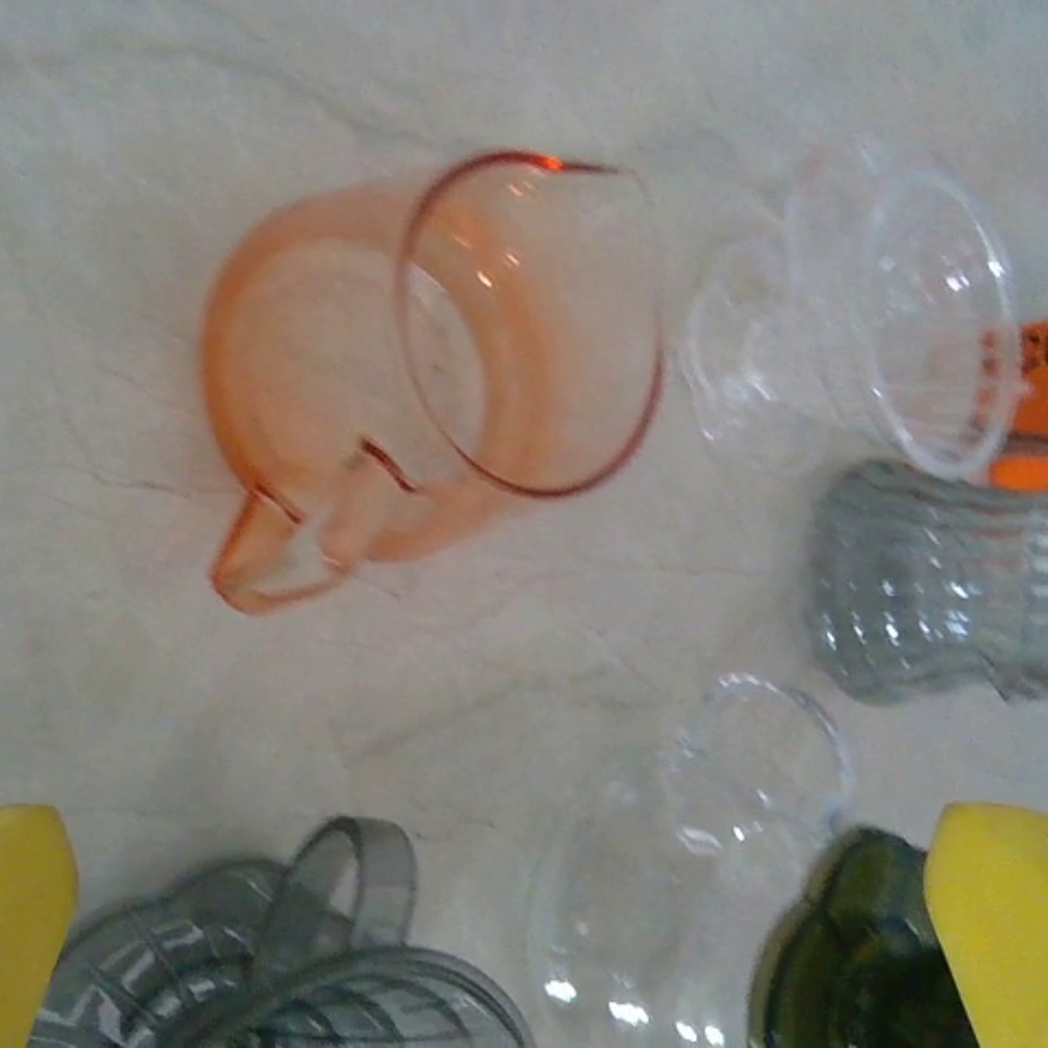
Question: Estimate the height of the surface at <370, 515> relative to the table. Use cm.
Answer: roughly 7.2 cm

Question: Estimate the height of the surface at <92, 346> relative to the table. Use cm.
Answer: roughly 0.0 cm

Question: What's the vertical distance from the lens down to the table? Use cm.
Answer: roughly 22.9 cm

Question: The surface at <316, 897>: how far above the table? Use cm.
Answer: roughly 4.2 cm

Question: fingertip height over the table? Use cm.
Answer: roughly 15.3 cm

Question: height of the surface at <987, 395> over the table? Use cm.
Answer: roughly 7.8 cm

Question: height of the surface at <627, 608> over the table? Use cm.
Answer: roughly 0.0 cm

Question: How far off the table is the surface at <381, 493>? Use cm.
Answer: roughly 7.1 cm

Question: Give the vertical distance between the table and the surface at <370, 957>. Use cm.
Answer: roughly 8.2 cm

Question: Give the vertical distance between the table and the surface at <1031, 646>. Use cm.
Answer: roughly 9.0 cm

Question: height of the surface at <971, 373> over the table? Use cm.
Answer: roughly 7.3 cm

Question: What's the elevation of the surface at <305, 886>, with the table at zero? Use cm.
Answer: roughly 4.2 cm

